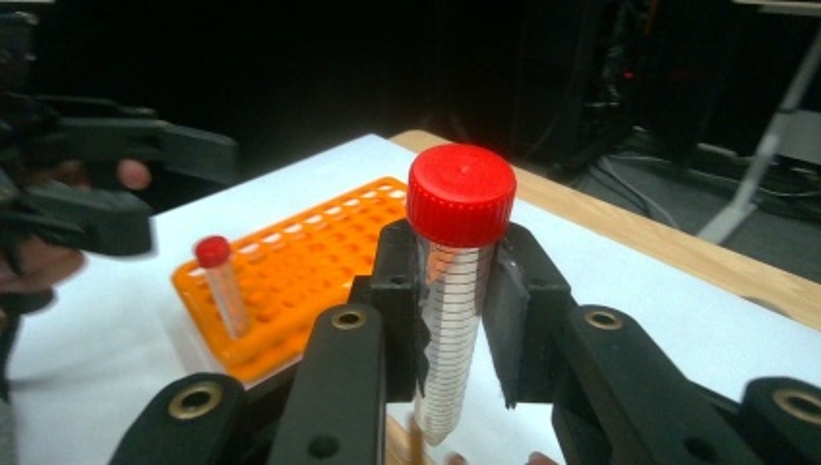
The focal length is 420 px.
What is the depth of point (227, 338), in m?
0.295
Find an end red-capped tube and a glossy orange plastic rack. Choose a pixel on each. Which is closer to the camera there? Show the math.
End red-capped tube: at (459, 179), depth ~ 6.7 cm
Glossy orange plastic rack: at (297, 260), depth ~ 36.9 cm
Comparison: 6.7 < 36.9
Closer: end red-capped tube
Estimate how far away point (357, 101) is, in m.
1.427
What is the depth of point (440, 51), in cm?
156.3
